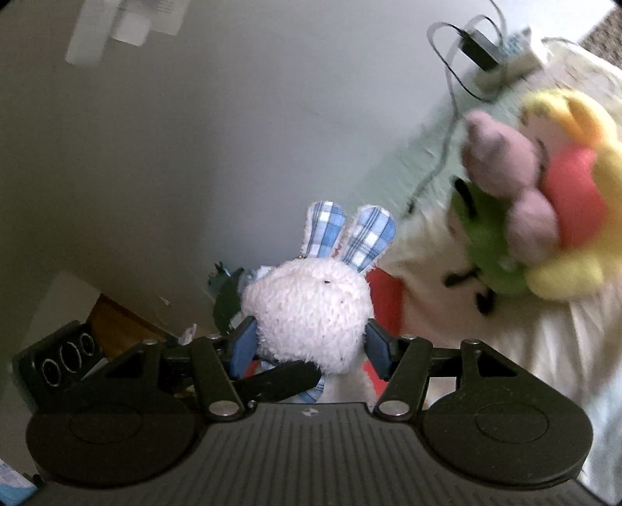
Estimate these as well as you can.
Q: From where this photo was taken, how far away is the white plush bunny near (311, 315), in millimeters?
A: 123 millimeters
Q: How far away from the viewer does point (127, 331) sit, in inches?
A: 77.3 inches
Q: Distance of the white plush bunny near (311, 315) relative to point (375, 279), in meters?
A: 0.264 meters
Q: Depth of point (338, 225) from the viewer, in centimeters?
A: 17.0 centimeters
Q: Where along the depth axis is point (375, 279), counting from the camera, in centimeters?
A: 37.4 centimeters
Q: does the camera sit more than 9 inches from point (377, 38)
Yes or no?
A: yes
